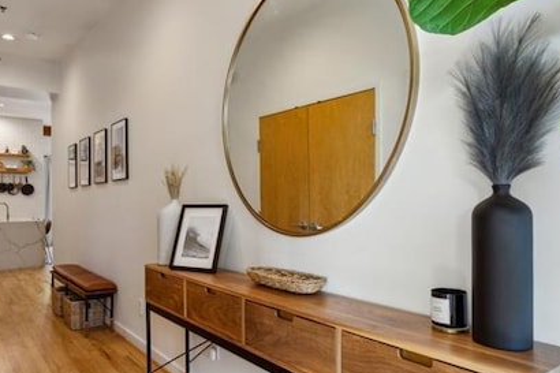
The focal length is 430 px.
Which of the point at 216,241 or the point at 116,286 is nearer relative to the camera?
the point at 216,241

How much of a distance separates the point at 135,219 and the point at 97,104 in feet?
5.10

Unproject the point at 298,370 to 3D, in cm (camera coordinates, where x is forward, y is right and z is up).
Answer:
(154, 6, -66)

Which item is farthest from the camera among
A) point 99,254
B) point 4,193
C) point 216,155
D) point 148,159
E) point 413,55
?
point 4,193

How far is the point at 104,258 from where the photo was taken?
4.20m

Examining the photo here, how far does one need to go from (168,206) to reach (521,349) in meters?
2.07

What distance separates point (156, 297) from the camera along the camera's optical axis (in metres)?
2.52

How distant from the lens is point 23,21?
4.12m

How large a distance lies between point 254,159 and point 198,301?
0.78 metres

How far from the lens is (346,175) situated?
180cm

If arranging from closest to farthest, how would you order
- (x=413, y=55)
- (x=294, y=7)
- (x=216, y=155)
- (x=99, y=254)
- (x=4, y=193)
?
1. (x=413, y=55)
2. (x=294, y=7)
3. (x=216, y=155)
4. (x=99, y=254)
5. (x=4, y=193)

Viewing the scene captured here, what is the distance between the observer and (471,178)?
4.66 ft

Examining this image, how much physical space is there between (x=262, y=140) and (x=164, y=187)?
3.92 ft

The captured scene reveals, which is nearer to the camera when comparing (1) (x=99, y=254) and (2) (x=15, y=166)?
(1) (x=99, y=254)

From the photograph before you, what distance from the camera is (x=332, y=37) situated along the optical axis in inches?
73.8

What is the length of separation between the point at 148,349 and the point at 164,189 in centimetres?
110

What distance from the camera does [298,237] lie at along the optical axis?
2.01m

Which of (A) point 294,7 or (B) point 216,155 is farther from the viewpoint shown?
(B) point 216,155

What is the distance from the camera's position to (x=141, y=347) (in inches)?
134

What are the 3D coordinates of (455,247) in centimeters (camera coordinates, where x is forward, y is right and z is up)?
(145, 57, -20)

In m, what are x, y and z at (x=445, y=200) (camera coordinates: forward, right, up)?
(1.48, 0.55, -0.05)

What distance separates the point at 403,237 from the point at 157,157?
215 centimetres

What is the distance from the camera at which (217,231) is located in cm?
242
